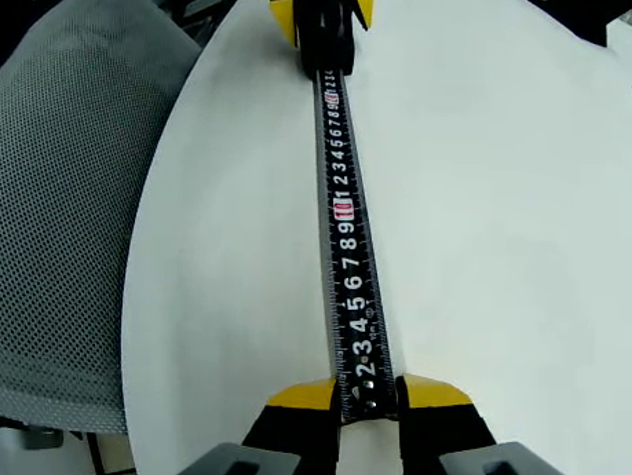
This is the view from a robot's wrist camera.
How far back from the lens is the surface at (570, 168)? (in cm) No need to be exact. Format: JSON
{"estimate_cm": 14}
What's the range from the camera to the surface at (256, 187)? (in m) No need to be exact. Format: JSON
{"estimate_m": 0.18}
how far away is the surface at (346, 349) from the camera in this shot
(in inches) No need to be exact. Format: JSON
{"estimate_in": 5}
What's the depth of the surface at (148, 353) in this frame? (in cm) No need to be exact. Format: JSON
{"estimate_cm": 15}
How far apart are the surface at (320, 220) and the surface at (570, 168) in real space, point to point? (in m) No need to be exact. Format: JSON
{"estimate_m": 0.18}
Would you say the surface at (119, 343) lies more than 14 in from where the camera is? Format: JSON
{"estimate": false}
